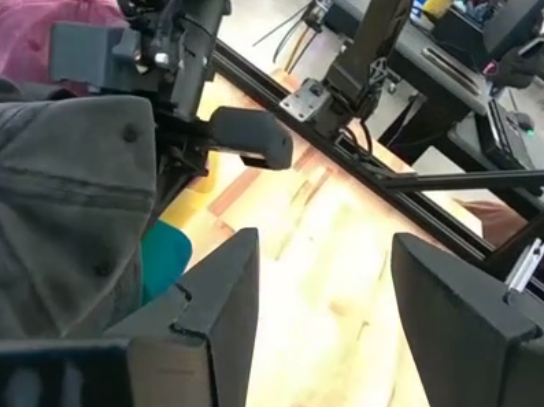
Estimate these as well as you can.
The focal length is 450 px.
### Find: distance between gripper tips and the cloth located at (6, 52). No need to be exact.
338 millimetres in a straight line.

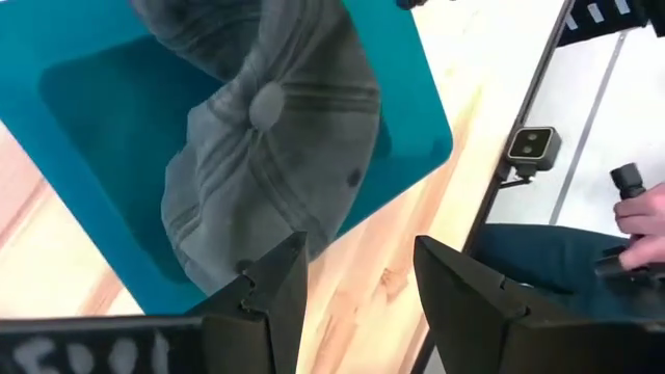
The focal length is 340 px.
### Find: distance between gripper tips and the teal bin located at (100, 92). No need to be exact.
198 millimetres in a straight line.

